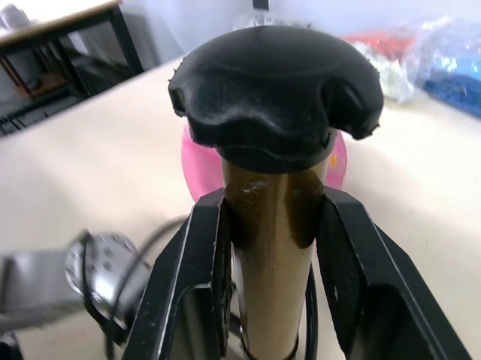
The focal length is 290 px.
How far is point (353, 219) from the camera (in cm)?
7.0
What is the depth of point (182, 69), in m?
0.065
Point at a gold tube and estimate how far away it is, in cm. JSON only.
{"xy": [274, 206], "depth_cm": 7.4}
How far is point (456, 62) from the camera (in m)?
0.450
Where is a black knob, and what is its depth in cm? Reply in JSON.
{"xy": [264, 94], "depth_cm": 5.8}
